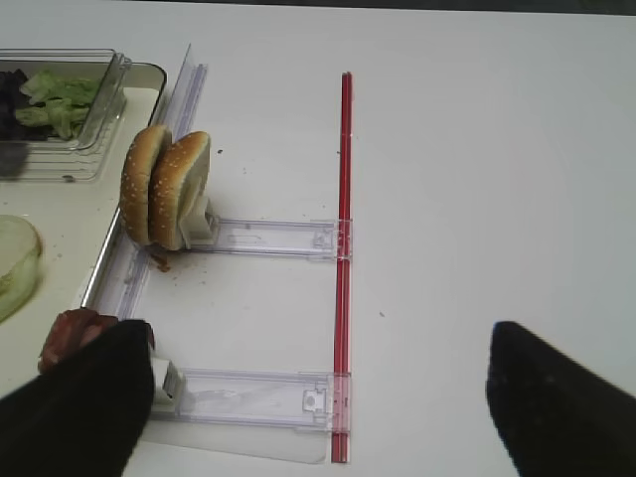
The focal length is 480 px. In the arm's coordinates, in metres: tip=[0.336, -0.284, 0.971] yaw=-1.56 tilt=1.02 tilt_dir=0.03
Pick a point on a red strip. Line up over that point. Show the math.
Red strip: pixel (341, 337)
Where the gripper would land: below the picture
Offset right in the picture ≈ 0.008 m
Offset up in the picture ≈ 0.101 m
Picture right, in the arm's axes = (cos(yaw), sin(yaw)) = (cos(-1.56), sin(-1.56)) = (0.011, -1.000)
Picture up, in the arm's axes = (-sin(yaw), cos(yaw)) = (1.000, 0.011)
Move = offset right · picture right + offset up · picture up = 0.008 · (0.011, -1.000) + 0.101 · (1.000, 0.011) = (0.101, -0.007) m
Target = tip + move = (0.336, -0.284) + (0.101, -0.007) = (0.437, -0.291) m
Distance to move = √(0.101² + (-0.007)²) = 0.101 m
Already lined up (within 0.02 m)? 0.101 ≥ 0.02, so no
